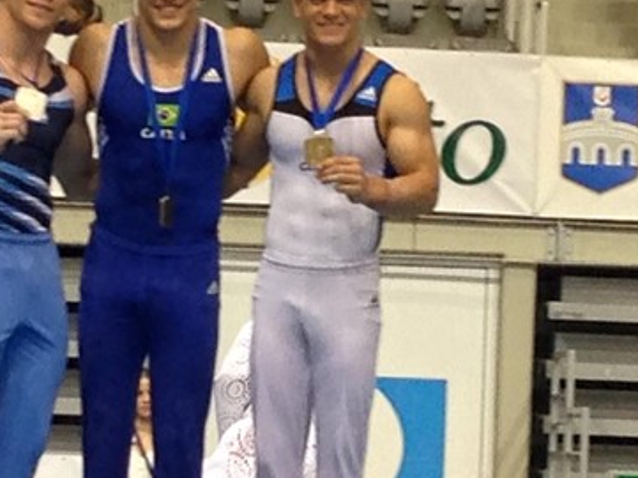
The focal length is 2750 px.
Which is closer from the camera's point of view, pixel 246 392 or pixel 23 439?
pixel 23 439

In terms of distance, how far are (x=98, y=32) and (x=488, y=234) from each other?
838 centimetres

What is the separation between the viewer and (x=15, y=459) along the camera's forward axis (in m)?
6.89

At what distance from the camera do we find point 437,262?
1532 cm

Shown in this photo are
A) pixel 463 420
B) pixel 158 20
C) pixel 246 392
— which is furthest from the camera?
pixel 463 420

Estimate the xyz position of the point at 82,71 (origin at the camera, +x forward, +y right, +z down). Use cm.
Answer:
(695, -60, -42)

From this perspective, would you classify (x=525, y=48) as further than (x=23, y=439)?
Yes

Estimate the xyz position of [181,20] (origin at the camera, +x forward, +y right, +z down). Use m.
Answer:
(6.81, -0.34, -0.54)

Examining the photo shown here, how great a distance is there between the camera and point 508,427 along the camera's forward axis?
1531 cm

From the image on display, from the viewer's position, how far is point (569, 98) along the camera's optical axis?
15.0 m

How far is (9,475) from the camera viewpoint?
6896 millimetres

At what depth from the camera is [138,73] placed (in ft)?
22.3

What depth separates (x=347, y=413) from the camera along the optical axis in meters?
6.98

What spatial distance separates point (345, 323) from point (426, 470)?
839 cm

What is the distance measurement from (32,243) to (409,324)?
335 inches

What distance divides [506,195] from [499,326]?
78 centimetres

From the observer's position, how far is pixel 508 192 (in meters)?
15.1

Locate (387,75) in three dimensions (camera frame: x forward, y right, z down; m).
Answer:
(6.99, 0.18, -0.42)

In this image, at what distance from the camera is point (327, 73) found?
6.97 meters

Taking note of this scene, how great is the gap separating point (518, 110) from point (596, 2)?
7.19ft

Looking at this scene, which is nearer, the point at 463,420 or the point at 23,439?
the point at 23,439

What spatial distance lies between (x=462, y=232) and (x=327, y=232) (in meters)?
8.29

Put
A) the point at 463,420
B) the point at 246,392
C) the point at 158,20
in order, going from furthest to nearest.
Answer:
the point at 463,420 → the point at 246,392 → the point at 158,20
